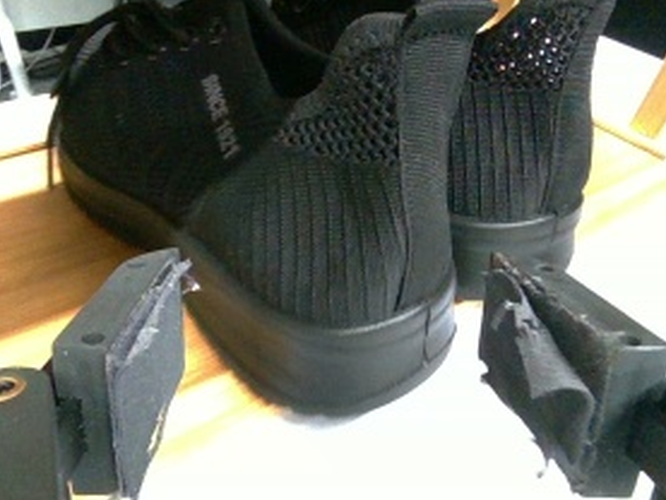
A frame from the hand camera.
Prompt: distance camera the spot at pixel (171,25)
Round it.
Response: 0.21 m

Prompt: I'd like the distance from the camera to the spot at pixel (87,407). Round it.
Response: 0.07 m

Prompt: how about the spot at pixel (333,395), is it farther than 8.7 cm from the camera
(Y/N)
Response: Y

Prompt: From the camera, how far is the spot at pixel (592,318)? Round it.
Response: 0.08 m

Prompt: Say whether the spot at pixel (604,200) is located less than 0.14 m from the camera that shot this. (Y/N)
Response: N

